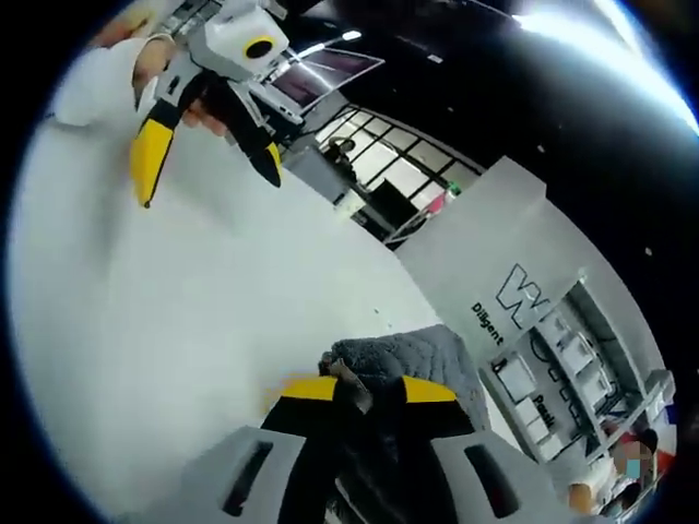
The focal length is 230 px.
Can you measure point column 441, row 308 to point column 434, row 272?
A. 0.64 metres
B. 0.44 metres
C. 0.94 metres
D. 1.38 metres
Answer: B
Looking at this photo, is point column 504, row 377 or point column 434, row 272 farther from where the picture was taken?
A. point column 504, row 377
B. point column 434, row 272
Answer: B
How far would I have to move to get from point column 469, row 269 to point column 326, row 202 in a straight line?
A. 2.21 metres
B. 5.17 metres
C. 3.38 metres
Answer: A
